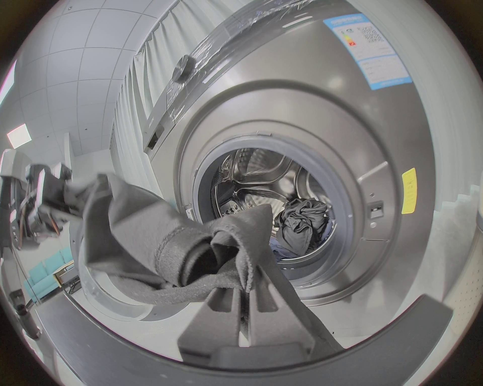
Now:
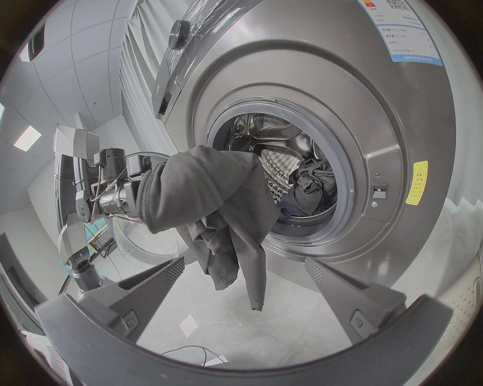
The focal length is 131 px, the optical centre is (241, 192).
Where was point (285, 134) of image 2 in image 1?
[269, 178]
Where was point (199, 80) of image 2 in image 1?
[196, 115]
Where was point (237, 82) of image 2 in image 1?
[233, 118]
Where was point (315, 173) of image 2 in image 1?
[302, 212]
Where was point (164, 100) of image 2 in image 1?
[155, 135]
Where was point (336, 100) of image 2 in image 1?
[326, 131]
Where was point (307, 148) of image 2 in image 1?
[290, 191]
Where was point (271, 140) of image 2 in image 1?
[254, 185]
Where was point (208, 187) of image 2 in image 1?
moved
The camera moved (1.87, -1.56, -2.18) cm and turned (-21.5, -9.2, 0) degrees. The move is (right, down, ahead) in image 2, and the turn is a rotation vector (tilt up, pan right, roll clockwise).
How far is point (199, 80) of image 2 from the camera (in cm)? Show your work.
In image 1: (196, 115)
Lens distortion: too large to triangulate
Depth by eye ≈ 17.5 cm
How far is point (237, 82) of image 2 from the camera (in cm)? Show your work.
In image 1: (233, 118)
Lens distortion: too large to triangulate
Depth by eye ≈ 15.1 cm
